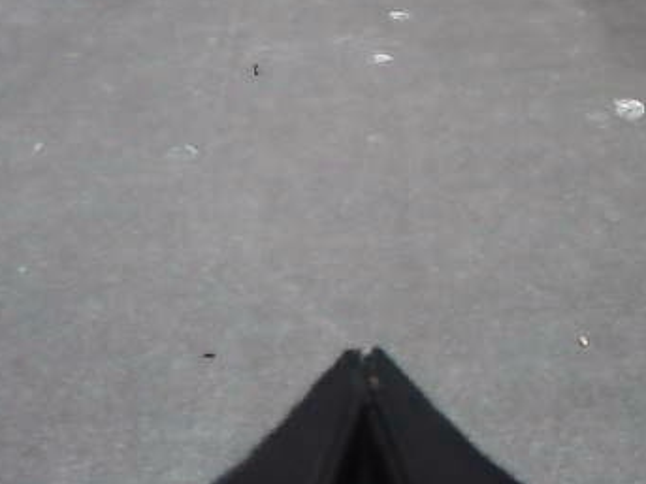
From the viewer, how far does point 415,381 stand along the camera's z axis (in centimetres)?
29.2

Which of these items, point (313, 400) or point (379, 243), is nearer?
point (313, 400)

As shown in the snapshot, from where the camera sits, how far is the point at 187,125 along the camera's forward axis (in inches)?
17.72

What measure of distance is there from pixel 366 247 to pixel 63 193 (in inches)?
5.80

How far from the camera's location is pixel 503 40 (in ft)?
1.720

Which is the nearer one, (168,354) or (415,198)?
(168,354)

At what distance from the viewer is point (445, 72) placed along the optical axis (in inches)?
19.26

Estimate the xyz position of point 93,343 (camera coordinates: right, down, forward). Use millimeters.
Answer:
(-83, 37, 317)

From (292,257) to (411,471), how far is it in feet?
0.862

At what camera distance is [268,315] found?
0.324 metres

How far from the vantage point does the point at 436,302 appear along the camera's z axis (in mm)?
325

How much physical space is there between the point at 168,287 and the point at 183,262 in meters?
0.016

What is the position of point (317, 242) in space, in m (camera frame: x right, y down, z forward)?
(-0.002, 0.000, 0.360)

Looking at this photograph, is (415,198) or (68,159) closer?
(415,198)

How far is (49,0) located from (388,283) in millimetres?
398

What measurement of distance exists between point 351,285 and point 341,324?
0.023 meters

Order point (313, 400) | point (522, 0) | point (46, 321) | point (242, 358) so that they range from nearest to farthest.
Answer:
1. point (313, 400)
2. point (242, 358)
3. point (46, 321)
4. point (522, 0)

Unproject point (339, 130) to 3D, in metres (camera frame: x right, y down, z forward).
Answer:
(0.009, -0.057, 0.437)

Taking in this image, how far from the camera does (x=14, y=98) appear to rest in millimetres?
485

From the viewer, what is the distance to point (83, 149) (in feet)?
1.424

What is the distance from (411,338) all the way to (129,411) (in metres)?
0.100

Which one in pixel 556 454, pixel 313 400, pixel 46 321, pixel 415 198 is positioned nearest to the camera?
pixel 313 400

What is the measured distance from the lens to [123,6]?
597 millimetres
